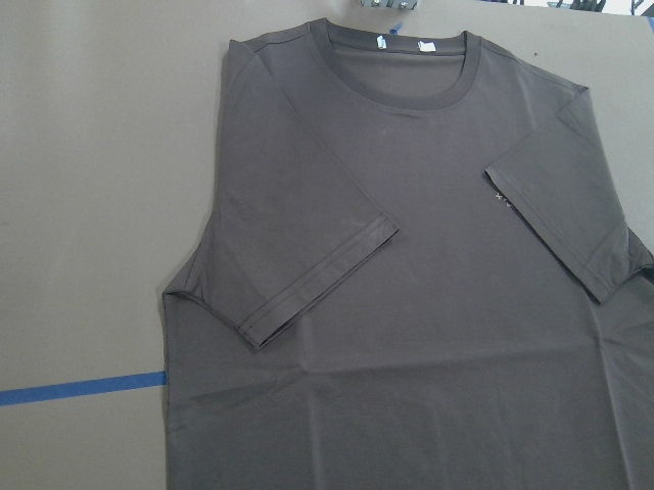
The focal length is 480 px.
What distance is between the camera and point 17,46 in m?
0.42

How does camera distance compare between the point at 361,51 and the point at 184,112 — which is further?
the point at 361,51

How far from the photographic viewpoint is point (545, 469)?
0.40 m

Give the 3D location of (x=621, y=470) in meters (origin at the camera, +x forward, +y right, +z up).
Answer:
(0.413, 0.258, -0.195)

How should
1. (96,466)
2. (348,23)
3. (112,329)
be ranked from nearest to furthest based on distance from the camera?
(96,466), (112,329), (348,23)

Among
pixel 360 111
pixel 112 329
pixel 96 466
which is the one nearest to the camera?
pixel 96 466

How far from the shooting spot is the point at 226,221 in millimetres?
410

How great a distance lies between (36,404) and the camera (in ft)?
1.08

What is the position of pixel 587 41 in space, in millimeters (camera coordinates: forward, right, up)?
(613, 336, 268)

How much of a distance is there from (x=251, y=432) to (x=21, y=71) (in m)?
0.37

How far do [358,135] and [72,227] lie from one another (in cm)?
27.2

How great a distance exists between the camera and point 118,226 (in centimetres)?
38.7

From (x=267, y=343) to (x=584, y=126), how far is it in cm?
44.6

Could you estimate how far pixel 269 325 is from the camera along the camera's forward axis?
1.269ft

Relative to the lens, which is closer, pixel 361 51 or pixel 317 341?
pixel 317 341

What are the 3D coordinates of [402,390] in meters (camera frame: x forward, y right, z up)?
(0.393, 0.062, -0.118)

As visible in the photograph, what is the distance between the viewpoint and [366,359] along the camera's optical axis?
395 millimetres

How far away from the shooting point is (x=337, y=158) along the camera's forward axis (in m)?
0.46

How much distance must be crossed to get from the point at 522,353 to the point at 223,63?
15.57 inches

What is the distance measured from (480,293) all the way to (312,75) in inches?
10.84

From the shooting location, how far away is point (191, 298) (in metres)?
0.38

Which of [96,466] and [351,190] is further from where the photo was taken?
[351,190]

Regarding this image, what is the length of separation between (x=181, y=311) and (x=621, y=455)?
1.316 feet
